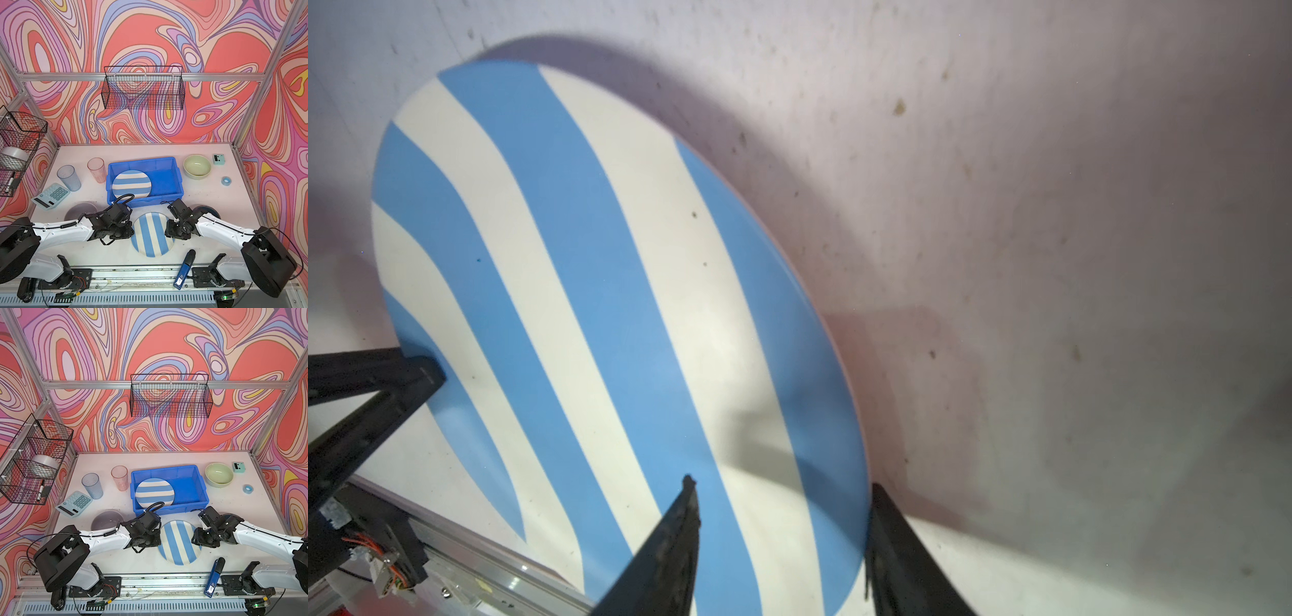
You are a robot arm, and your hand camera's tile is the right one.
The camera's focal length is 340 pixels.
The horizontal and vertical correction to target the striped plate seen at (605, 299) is 48 mm left and 45 mm up.
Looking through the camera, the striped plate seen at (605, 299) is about 98 mm away.
